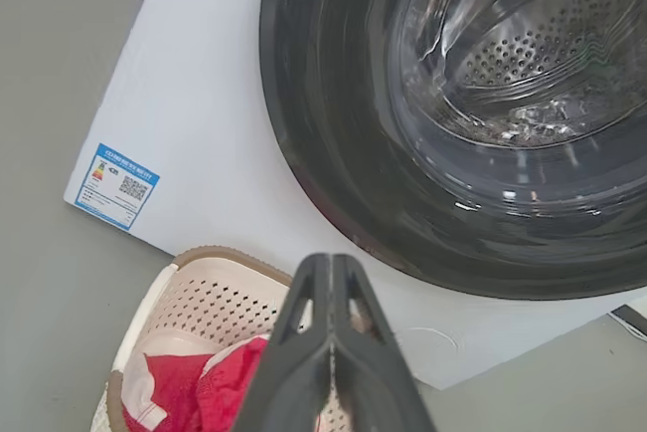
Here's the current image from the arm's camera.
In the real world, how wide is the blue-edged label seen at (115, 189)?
6.7 centimetres
